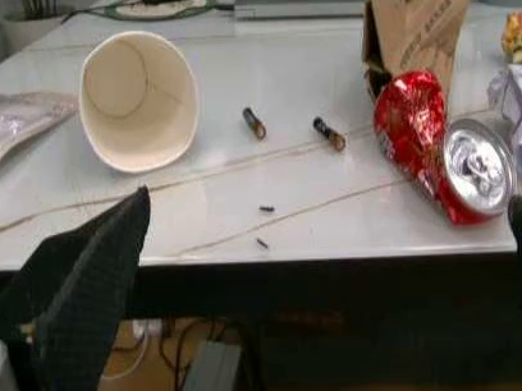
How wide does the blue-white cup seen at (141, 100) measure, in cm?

9.0cm

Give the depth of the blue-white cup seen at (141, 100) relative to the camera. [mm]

351mm

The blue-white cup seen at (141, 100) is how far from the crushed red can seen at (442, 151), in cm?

24.2cm

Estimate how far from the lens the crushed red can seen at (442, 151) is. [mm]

271mm

